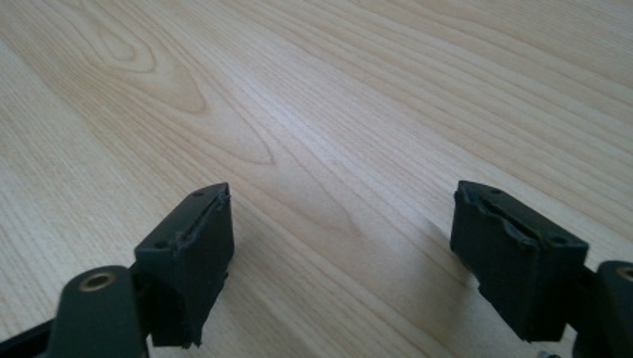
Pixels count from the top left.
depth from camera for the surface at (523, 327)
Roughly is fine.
6 cm.
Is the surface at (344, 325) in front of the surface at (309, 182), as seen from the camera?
Yep.
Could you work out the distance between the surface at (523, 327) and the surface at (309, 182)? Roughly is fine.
7 cm.
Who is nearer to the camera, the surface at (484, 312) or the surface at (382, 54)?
The surface at (484, 312).
